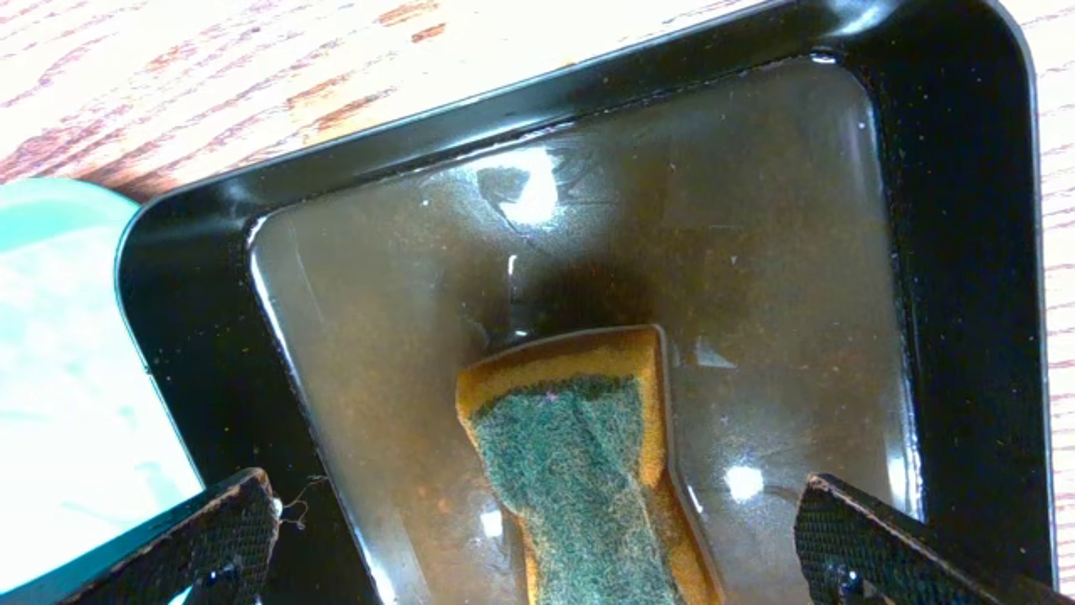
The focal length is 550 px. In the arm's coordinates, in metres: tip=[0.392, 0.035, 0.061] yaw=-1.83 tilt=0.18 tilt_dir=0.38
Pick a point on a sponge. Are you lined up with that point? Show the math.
Sponge: at (561, 400)
Where the gripper would land: (549, 407)
Error right in the image ≈ 0.003 m
Error up in the image ≈ 0.002 m
Image right, in the arm's axes = (cos(yaw), sin(yaw)) = (cos(-1.83), sin(-1.83)) = (-0.256, -0.967)
Image up, in the arm's axes = (-sin(yaw), cos(yaw)) = (0.967, -0.256)
Move = error right × image right + error up × image up = 0.003 × (-0.256, -0.967) + 0.002 × (0.967, -0.256) = (0.001, -0.003) m
Goal = tip + move = (0.392, 0.035) + (0.001, -0.003) = (0.393, 0.032) m
Length of the move = √(0.001² + (-0.003)²) = 0.003 m
Lined up (within 0.02 m)? 0.003 < 0.02, so yes
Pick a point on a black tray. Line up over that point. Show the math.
Black tray: at (934, 52)
Where the gripper would land: (549, 407)
Error right in the image ≈ 0.073 m
Error up in the image ≈ 0.077 m
Image right, in the arm's axes = (cos(yaw), sin(yaw)) = (cos(-1.83), sin(-1.83)) = (-0.256, -0.967)
Image up, in the arm's axes = (-sin(yaw), cos(yaw)) = (0.967, -0.256)
Move = error right × image right + error up × image up = 0.073 × (-0.256, -0.967) + 0.077 × (0.967, -0.256) = (0.056, -0.090) m
Goal = tip + move = (0.392, 0.035) + (0.056, -0.090) = (0.448, -0.055) m
Length of the move = √(0.056² + (-0.090)²) = 0.106 m
Lined up to begin with (within 0.02 m)? 0.106 ≥ 0.02, so no
